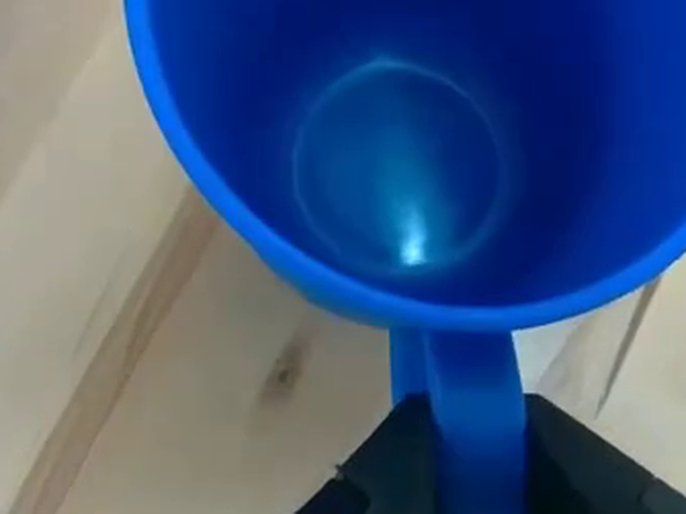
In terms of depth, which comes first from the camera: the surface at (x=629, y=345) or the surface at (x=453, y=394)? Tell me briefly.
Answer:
That's the surface at (x=453, y=394).
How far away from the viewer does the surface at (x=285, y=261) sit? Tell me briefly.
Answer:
The depth is 3.2 inches.
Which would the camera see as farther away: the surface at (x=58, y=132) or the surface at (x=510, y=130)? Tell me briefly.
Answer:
the surface at (x=58, y=132)
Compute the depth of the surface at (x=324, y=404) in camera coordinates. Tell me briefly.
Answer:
It's about 7.2 inches away.
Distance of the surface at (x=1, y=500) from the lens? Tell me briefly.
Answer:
7.1 inches.
